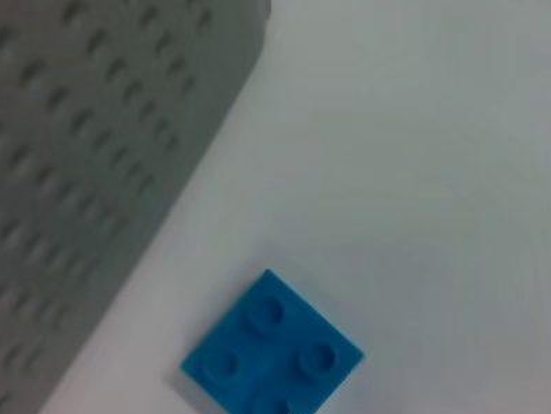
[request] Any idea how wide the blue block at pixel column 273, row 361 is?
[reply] 3.0 centimeters
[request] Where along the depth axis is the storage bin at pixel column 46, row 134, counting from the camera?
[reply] 12.0 centimeters
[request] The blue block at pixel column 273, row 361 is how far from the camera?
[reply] 19.7 centimeters
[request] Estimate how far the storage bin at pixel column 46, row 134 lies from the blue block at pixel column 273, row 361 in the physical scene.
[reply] 9.4 centimeters
